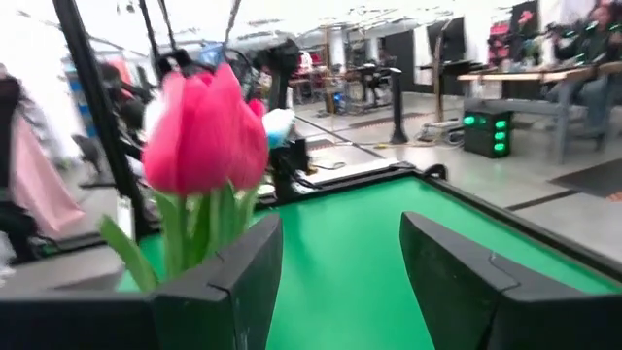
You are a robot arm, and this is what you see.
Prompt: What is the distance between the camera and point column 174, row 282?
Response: About 6.2cm

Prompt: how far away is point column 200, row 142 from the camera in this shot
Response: About 10.3cm

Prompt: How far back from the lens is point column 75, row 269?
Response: About 65.2cm

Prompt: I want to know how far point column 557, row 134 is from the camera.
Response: About 298.0cm

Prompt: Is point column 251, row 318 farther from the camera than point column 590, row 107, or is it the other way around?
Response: Point column 590, row 107

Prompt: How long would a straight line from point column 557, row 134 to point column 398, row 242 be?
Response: About 328.2cm

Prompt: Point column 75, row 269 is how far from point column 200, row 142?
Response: About 74.1cm

